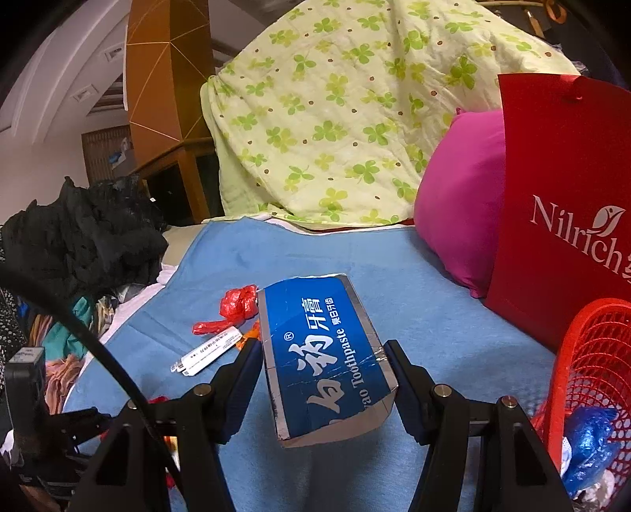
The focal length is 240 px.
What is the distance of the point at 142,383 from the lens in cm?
28.6

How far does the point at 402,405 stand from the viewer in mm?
82

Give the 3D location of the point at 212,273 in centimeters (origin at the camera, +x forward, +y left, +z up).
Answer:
(60.1, 28.3, 1.0)

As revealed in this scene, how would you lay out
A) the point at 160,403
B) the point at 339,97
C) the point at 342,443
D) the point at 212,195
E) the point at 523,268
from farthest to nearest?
the point at 212,195 > the point at 339,97 > the point at 523,268 > the point at 342,443 > the point at 160,403

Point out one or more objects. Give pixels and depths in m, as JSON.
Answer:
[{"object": "blue toothpaste carton", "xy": [327, 362], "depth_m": 0.097}, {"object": "clover quilt", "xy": [347, 117], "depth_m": 0.791}]

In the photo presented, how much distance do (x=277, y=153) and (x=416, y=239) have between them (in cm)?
64.3

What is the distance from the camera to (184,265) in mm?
641

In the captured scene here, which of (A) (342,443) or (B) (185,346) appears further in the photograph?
(B) (185,346)

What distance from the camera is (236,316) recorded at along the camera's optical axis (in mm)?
372

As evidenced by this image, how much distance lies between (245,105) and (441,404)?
1171mm

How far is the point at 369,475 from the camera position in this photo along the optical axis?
0.157m

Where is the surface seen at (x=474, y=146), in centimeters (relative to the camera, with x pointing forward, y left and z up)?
(31.7, -27.6, 23.2)

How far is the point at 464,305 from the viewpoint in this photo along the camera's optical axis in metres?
0.323

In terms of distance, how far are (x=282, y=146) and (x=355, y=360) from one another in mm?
973

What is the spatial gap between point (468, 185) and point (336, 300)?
1.127 ft

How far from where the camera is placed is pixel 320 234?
0.712 m

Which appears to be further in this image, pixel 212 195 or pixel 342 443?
pixel 212 195

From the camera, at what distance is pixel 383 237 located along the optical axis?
1.997 feet
